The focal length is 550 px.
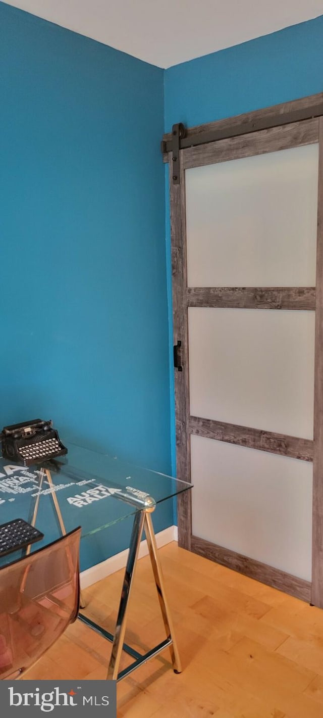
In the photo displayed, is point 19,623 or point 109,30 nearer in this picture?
point 19,623

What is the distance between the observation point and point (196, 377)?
2.89 m

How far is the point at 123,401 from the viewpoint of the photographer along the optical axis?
2.79 meters

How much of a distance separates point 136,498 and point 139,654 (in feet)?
2.29

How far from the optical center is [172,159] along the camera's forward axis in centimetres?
280

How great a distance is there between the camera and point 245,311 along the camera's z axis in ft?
8.59

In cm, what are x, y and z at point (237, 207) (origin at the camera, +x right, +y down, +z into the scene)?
(35, -70, 258)

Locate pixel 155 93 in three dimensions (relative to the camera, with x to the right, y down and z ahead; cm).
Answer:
(-3, -134, 279)

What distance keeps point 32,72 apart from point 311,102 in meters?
1.14

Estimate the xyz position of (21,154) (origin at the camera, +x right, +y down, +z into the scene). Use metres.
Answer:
(-0.56, -0.82, 2.23)

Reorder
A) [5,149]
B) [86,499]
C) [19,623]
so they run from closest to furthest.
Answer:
1. [19,623]
2. [86,499]
3. [5,149]

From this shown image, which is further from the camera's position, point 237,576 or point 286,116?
point 237,576

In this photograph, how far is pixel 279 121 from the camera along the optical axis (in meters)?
2.35

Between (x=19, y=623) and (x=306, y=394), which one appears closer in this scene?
(x=19, y=623)

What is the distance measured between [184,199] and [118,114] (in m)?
0.51

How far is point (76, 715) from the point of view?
1.74m

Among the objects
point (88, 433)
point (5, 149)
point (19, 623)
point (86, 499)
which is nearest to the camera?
point (19, 623)

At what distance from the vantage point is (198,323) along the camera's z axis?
283cm

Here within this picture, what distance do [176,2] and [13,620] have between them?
2220 millimetres

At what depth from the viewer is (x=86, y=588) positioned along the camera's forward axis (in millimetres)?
2668

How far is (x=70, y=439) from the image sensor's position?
2555 millimetres

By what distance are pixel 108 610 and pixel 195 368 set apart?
4.02 ft

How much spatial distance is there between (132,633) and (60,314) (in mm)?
1406
